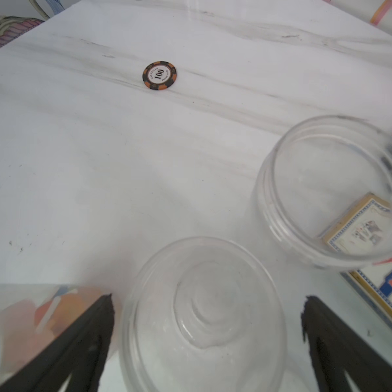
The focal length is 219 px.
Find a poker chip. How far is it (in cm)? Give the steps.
Position in the image: (159, 76)
Endpoints: (142, 75), (176, 75)
Apparent span = 176 - 142 = 34 px
Physical span ≈ 4.1 cm
Depth = focal length × physical span / apparent span = 219 × 4.1 / 34 = 26.4 cm
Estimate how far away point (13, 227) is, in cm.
19.7
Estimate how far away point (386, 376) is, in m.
0.057
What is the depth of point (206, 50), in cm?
26.7
